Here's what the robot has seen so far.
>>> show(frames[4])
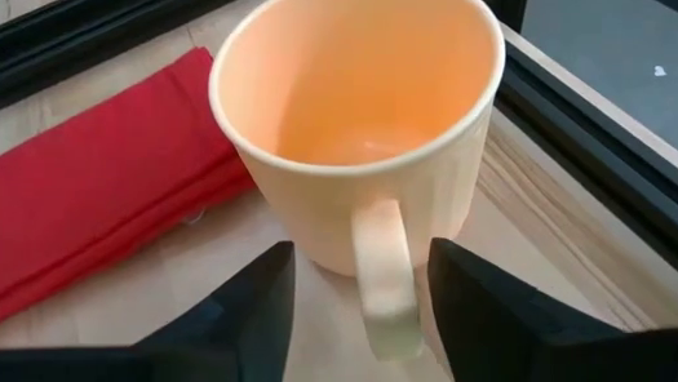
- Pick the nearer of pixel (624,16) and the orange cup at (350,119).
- The orange cup at (350,119)
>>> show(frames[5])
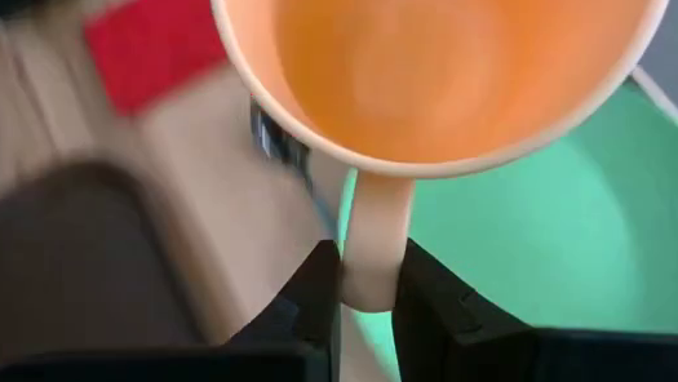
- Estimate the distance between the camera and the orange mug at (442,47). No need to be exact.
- Around 13 cm
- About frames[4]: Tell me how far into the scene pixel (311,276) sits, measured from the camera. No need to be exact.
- Around 18 cm
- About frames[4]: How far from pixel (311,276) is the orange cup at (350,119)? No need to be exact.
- Around 7 cm
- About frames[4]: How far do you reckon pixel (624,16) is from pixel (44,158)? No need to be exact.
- Around 175 cm
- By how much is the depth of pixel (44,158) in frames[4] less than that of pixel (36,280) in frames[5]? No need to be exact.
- 10 cm
